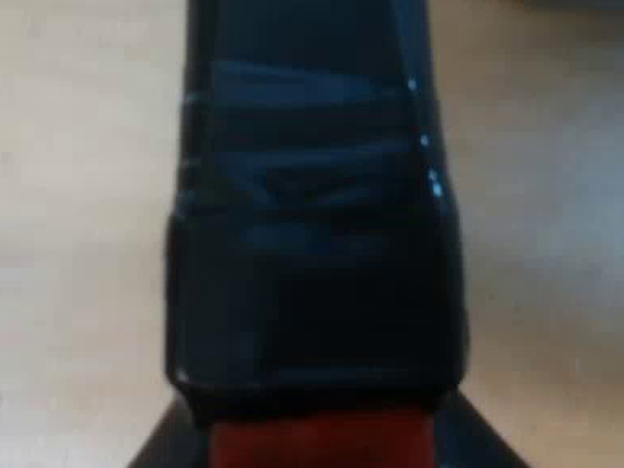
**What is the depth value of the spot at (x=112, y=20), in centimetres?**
24.5 centimetres from the camera.

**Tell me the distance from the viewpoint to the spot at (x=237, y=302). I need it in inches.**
It's about 3.4 inches away.

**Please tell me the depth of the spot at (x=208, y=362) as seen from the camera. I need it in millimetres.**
Roughly 86 millimetres from the viewpoint.

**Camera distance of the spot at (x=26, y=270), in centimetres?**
Maybe 24.2 centimetres.

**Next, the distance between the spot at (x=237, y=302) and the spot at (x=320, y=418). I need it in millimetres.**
About 12 millimetres.

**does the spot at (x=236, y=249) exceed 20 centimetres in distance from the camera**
No.

